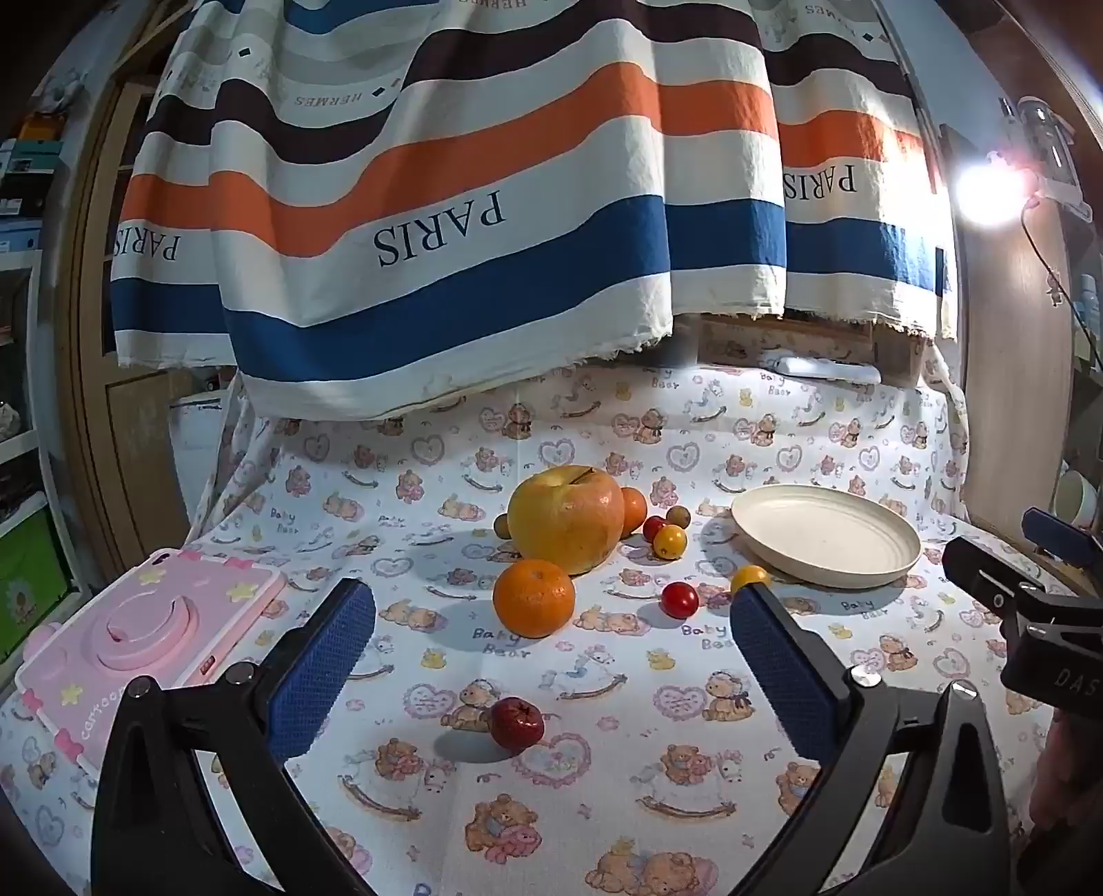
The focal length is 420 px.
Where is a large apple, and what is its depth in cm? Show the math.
Position in the image: (564, 515)
Edge pixels: (512, 494), (620, 535)
Size in the image = sqrt((620 - 512)^2 + (535 - 494)^2) = 116 px
True size: about 8.2 cm
Distance from the camera = focal length * true size / size in the image = 420 * 8.2 / 116 = 29.7 cm
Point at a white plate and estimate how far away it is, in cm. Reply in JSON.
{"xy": [825, 536], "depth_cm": 33.4}
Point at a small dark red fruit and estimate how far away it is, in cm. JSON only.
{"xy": [515, 719], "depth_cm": 15.8}
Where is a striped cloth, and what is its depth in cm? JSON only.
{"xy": [380, 207], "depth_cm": 29.7}
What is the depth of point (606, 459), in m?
0.425
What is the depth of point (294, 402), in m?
0.319
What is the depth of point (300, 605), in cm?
26.5
